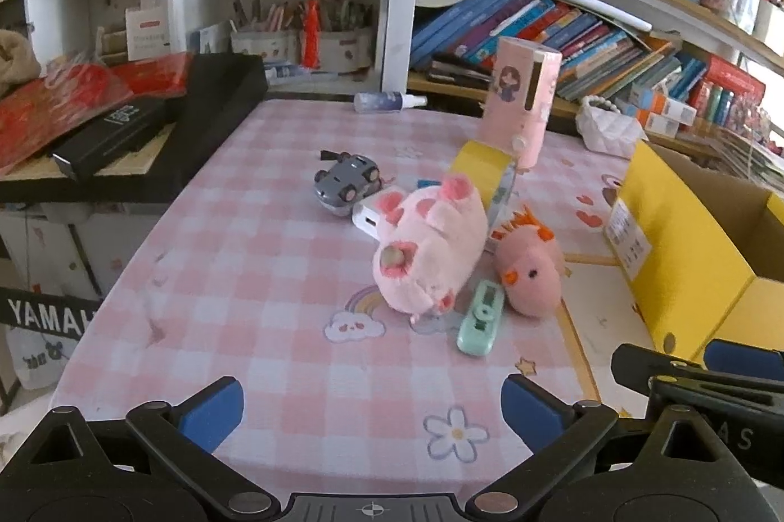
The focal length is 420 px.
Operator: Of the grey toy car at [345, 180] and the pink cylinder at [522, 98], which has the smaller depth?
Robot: grey toy car
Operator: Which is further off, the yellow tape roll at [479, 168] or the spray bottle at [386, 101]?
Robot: spray bottle
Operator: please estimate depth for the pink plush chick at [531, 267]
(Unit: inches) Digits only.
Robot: 11.5
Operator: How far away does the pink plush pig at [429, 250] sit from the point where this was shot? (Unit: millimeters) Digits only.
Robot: 267
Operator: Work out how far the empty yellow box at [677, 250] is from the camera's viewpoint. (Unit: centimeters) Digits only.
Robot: 27.8
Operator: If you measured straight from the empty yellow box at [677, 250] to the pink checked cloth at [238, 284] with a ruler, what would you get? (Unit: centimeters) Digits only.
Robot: 35.4
